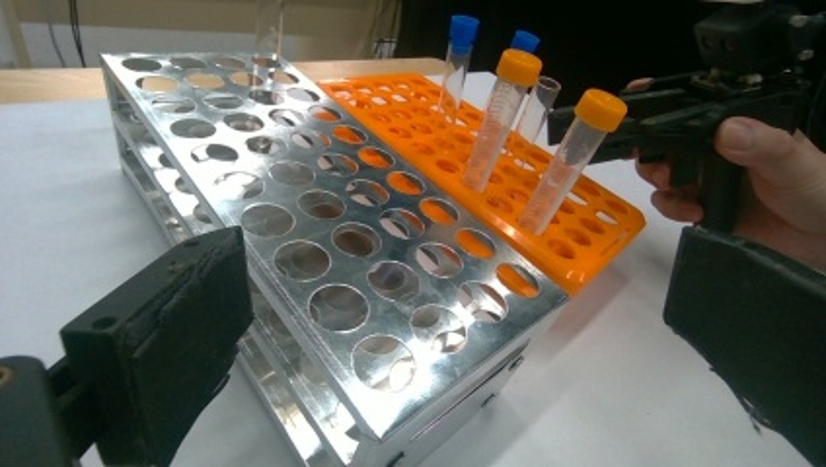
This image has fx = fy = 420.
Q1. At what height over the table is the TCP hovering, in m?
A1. 0.113

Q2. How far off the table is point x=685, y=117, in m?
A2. 0.123

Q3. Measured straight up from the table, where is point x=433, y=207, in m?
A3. 0.071

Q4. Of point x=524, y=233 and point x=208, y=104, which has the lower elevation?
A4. point x=524, y=233

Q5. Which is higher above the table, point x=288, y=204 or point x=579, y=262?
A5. point x=288, y=204

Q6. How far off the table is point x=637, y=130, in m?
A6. 0.108

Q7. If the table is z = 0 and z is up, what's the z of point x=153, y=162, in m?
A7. 0.044

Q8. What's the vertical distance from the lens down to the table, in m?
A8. 0.181

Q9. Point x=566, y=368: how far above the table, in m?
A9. 0.000

